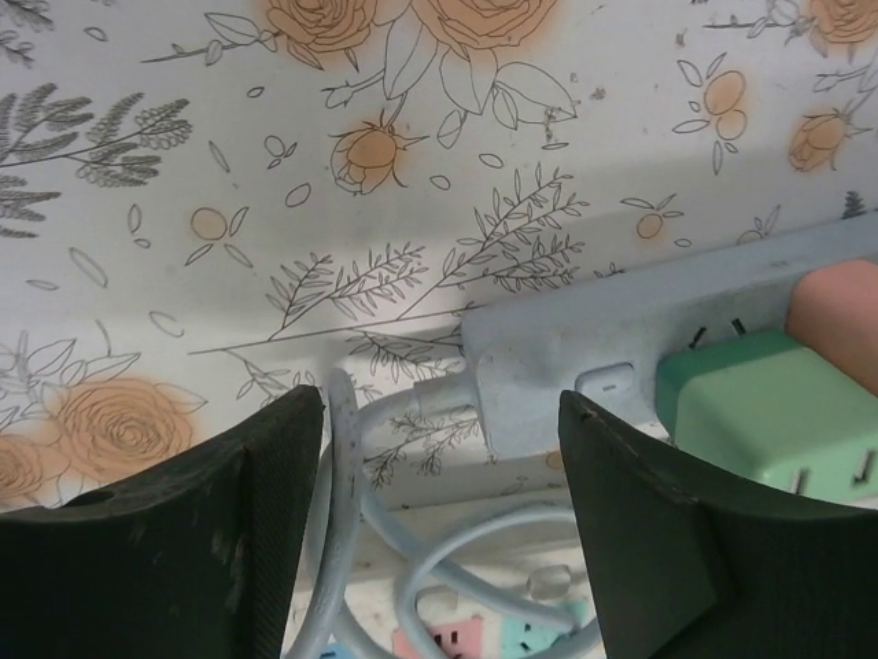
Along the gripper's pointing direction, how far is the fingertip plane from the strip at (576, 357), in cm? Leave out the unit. 1.2
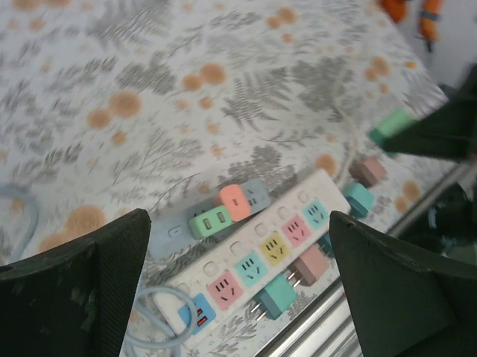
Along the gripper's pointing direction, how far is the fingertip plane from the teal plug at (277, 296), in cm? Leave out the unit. 4.5
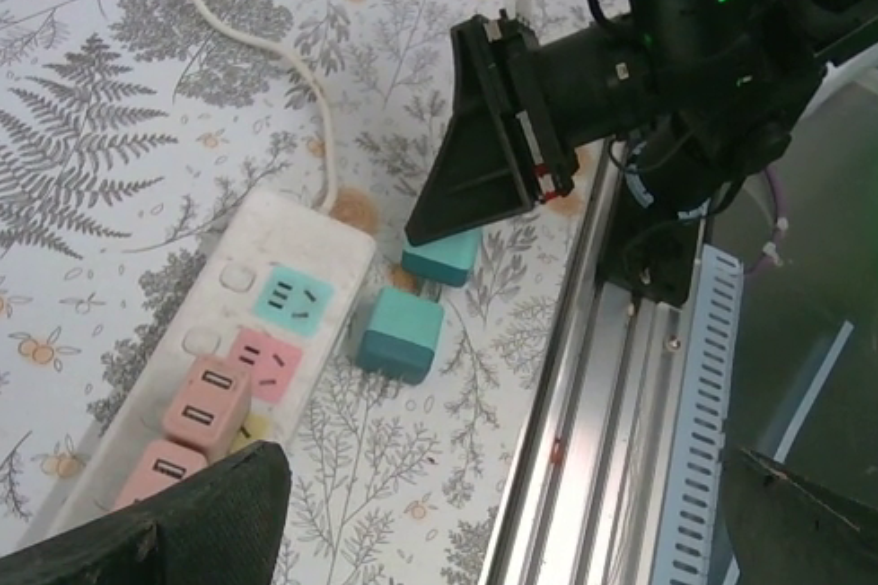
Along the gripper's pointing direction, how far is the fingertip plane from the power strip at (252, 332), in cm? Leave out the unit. 16.7
